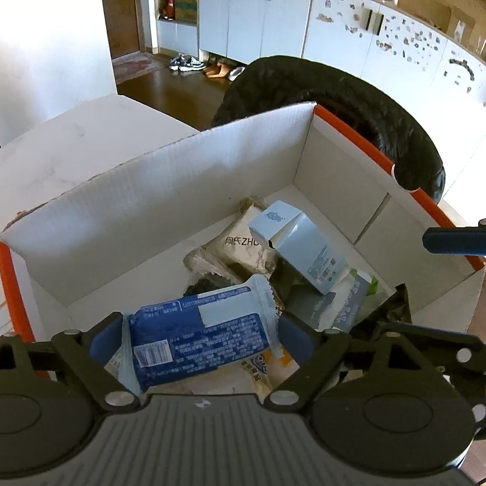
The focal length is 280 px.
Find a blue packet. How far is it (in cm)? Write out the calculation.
Pixel: (183, 338)
Edges: (185, 297), (204, 372)
Span in pixels = √((204 − 185)² + (372 − 297)²) = 77 px
Actual span ≈ 4.1 cm
Distance from the camera = focal length × actual span ÷ span in pixels = 280 × 4.1 ÷ 77 = 14.9 cm
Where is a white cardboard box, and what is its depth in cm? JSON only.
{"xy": [106, 247], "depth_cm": 20.8}
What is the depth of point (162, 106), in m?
1.793
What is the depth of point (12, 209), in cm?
29.4
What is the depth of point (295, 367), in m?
0.167
